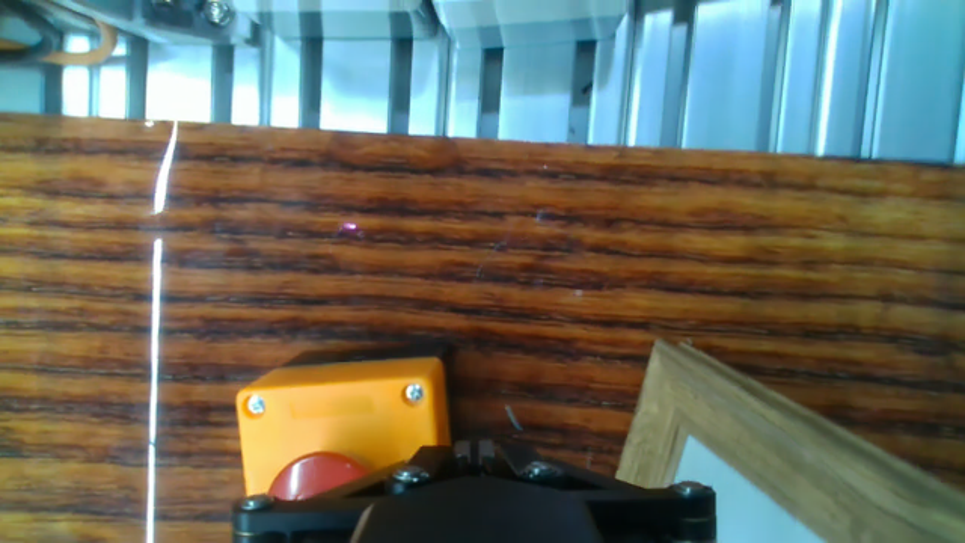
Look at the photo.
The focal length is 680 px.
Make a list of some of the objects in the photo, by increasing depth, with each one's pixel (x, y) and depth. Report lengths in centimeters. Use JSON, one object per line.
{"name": "wooden picture frame", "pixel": [842, 486], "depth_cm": 17.8}
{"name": "yellow emergency stop box", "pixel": [376, 409], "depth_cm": 23.6}

